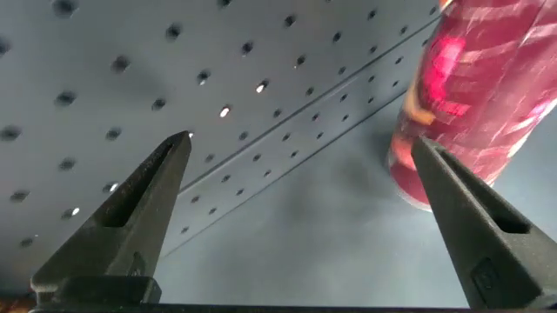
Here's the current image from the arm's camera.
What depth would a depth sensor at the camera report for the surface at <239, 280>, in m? 0.195 m
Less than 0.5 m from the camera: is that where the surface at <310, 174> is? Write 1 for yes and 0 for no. 1
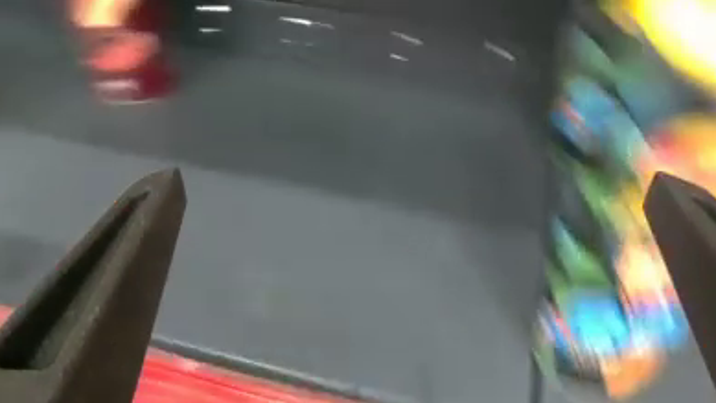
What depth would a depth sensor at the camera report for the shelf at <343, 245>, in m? 0.383 m
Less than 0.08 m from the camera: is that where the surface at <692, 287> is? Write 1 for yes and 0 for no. 0
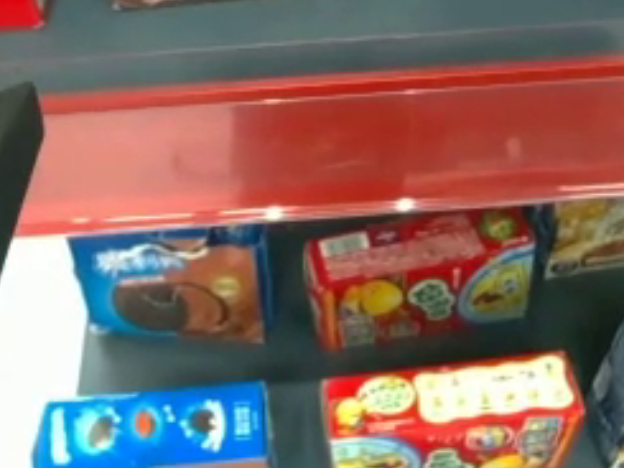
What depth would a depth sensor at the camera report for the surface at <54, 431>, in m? 0.467 m
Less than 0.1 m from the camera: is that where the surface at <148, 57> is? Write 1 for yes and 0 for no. 0
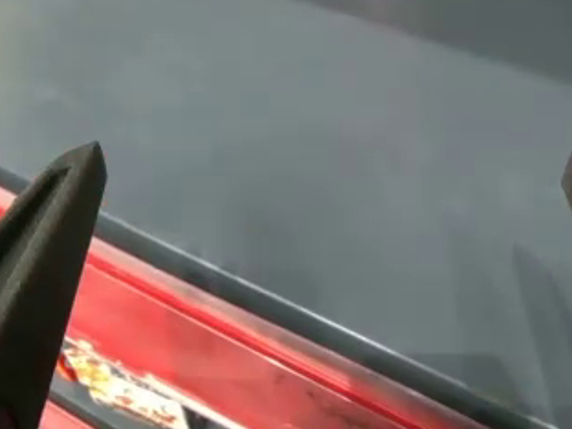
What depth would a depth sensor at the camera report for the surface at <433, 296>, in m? 0.183 m
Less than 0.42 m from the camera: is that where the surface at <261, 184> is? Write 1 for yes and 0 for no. 1
